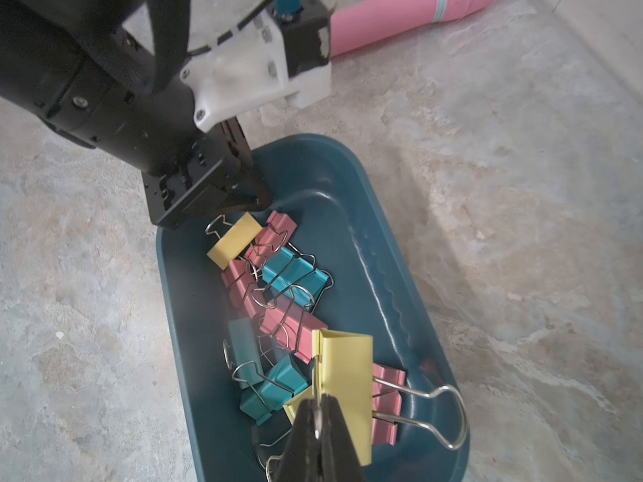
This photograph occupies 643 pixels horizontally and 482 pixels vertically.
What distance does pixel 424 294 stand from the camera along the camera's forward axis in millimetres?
235

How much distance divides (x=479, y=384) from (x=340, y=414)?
0.610 feet

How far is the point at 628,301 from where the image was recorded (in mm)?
216

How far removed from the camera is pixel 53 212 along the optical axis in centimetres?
30.8

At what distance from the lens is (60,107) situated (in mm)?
123

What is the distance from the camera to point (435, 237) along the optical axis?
0.248 metres

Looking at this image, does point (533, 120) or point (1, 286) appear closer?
point (533, 120)

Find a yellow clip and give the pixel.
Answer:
(349,375)

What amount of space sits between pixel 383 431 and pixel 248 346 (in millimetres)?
123

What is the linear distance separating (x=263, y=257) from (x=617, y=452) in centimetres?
29.9

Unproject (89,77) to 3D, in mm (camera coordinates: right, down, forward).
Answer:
(-103, -68, 122)

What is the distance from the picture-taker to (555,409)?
0.201 metres

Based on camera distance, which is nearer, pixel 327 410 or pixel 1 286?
pixel 327 410

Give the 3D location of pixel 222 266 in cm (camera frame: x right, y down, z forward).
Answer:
(-9.3, 2.3, 25.2)

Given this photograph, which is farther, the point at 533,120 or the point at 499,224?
the point at 533,120

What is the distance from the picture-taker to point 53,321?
270mm

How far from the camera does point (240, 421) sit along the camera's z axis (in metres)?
0.206

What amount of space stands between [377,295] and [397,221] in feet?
0.223
